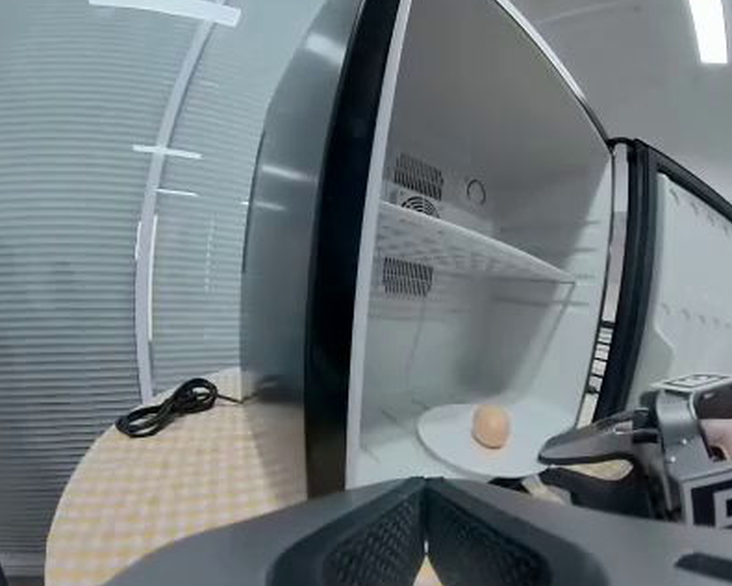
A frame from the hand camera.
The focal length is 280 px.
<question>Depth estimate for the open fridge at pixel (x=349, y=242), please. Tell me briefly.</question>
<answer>127mm.</answer>
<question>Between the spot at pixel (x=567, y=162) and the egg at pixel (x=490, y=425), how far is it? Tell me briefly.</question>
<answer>Estimated: 394mm.</answer>
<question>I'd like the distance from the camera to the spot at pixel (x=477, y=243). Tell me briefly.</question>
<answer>231mm or so.</answer>
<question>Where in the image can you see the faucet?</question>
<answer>I can't tell, because I don't see any faucet.</answer>
